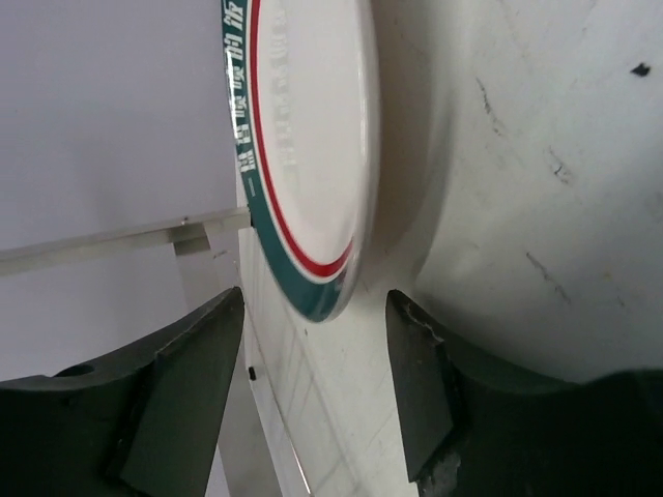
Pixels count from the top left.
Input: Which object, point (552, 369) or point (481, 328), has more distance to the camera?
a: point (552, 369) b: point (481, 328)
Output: b
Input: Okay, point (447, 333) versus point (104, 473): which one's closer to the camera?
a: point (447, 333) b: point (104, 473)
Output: b
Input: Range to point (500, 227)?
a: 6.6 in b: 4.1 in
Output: b
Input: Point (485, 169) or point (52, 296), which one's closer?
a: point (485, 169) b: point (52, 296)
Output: a
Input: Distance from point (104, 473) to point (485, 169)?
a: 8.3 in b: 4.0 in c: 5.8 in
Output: b
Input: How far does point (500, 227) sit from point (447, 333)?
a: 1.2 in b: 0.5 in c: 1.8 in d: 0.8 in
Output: a
